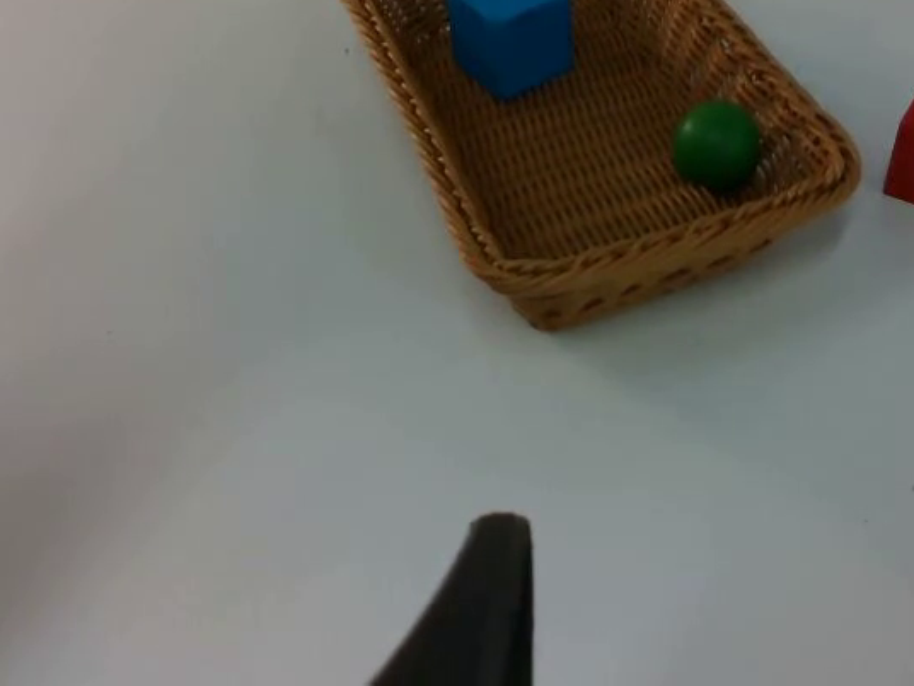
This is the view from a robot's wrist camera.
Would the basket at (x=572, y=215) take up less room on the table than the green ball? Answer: No
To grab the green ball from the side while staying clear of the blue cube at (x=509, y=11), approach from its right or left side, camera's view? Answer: Right
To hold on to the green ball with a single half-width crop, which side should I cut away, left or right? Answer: Left
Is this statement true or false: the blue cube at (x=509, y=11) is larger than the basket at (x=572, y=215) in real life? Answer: False
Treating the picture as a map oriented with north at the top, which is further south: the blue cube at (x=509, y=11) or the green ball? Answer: The green ball
